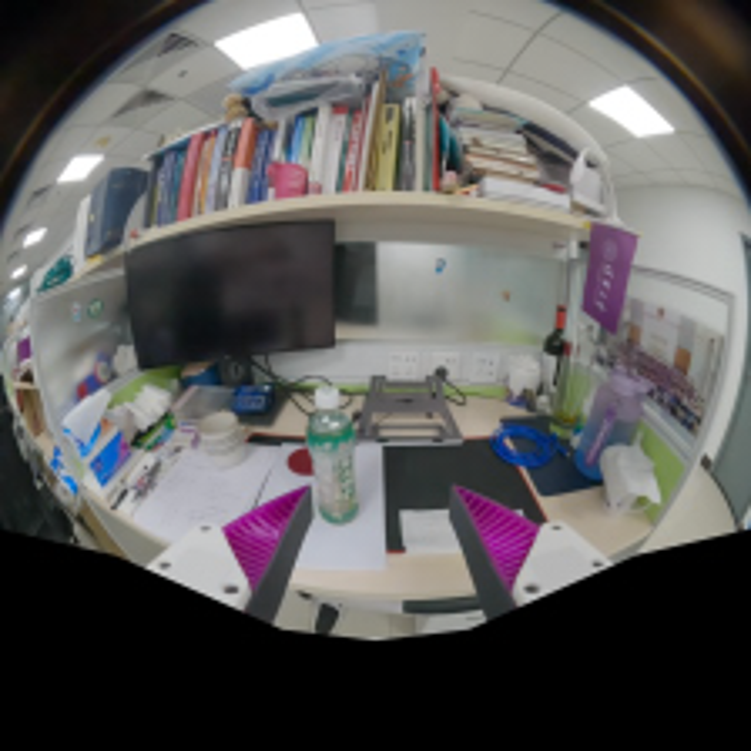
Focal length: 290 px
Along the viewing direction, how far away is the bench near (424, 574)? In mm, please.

roughly 321 mm

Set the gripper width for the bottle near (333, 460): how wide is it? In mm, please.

roughly 55 mm

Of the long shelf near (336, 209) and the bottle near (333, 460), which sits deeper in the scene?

the long shelf

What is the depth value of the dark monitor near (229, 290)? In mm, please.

roughly 611 mm

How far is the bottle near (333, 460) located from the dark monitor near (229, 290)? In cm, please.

roughly 49.5 cm

